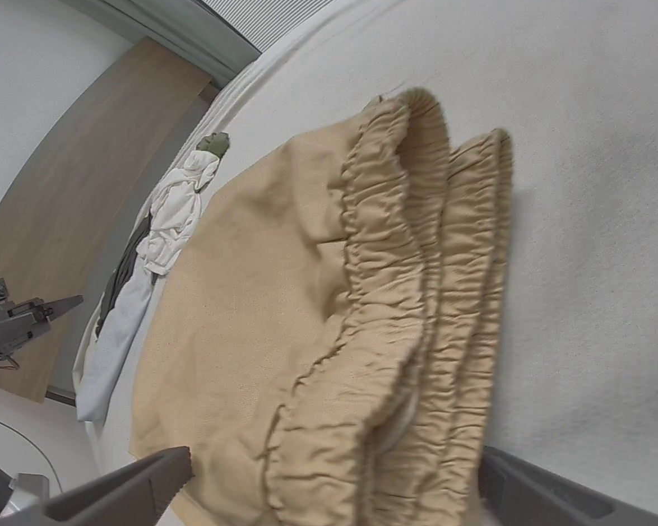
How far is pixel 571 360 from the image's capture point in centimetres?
6.4

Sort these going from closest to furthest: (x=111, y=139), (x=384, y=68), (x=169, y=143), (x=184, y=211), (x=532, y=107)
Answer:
(x=532, y=107), (x=384, y=68), (x=184, y=211), (x=111, y=139), (x=169, y=143)

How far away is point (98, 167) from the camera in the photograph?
86.6cm

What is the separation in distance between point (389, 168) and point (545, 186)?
61 mm

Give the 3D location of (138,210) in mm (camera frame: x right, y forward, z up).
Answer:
(-686, 946, 210)

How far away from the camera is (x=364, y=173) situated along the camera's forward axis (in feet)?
0.312

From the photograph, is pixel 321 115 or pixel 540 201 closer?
pixel 540 201

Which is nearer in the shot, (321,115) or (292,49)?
(321,115)

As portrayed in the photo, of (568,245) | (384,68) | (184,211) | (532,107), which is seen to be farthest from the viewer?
(184,211)

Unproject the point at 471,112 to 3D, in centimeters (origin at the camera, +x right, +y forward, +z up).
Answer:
(7.3, 13.8, 8.0)

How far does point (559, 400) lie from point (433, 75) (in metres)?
0.203

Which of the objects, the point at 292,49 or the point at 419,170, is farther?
the point at 292,49

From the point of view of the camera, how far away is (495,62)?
0.473 ft

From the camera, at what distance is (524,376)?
7.1cm

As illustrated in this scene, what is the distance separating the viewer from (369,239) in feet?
0.302

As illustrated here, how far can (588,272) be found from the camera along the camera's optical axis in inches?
2.78

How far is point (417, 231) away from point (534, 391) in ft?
0.193

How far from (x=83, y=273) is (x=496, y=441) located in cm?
111.4

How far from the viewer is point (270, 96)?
0.467 m

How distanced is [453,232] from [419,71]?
17.2 centimetres

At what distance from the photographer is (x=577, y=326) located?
67 mm

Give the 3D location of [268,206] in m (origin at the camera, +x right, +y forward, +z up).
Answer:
(-0.035, 0.169, 0.034)
